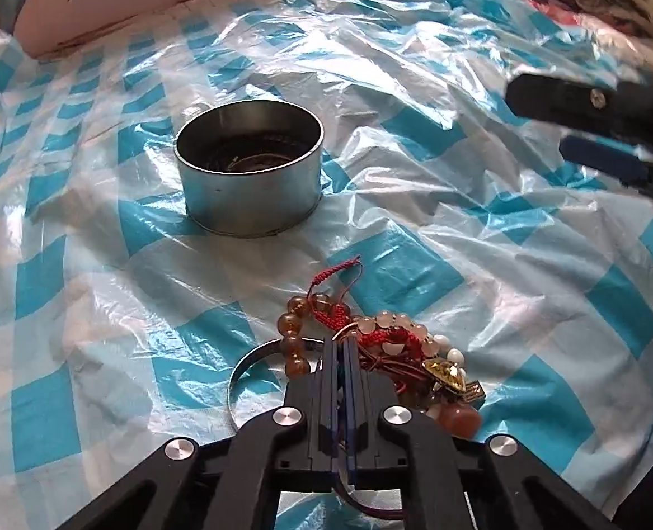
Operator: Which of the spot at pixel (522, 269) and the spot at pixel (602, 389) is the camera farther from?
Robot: The spot at pixel (522, 269)
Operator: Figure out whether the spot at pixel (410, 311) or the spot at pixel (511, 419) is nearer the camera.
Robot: The spot at pixel (511, 419)
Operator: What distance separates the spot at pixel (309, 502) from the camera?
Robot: 10.1cm
